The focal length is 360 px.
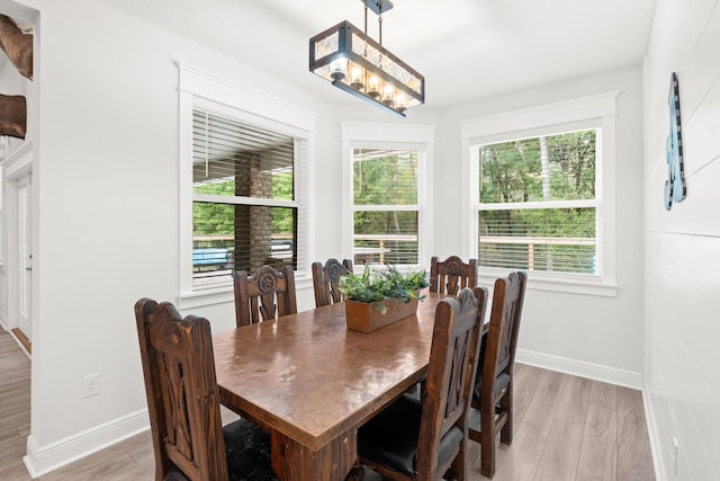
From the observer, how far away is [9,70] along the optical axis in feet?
11.4

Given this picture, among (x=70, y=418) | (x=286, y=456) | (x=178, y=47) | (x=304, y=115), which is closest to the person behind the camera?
(x=286, y=456)

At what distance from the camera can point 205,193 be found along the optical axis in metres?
2.92

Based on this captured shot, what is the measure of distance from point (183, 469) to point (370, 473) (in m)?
0.63

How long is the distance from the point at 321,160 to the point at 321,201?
429 millimetres

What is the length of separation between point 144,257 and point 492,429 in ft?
7.88

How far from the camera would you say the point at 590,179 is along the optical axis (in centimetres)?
338

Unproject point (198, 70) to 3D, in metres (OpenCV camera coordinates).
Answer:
(-1.21, -1.28, 2.73)

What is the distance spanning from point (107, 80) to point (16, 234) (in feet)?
11.1

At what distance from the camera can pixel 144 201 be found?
2.48m

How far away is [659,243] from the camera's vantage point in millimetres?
2014

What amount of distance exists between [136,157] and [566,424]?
3.40m

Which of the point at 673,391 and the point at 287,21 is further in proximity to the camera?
the point at 287,21

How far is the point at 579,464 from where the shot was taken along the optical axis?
2041 mm

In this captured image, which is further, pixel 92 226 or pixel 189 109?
pixel 189 109

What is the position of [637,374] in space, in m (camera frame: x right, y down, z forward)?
(2.34, 1.13, 3.06)

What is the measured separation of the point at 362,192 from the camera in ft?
13.5

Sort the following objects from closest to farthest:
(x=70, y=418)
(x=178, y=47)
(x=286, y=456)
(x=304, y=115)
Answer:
1. (x=286, y=456)
2. (x=70, y=418)
3. (x=178, y=47)
4. (x=304, y=115)

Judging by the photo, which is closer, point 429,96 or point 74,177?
point 74,177

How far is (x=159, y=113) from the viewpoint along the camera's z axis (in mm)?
2541

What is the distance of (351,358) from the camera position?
150 centimetres

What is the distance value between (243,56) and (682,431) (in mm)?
3455

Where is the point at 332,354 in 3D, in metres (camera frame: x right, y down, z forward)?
(-0.12, 0.48, 1.55)
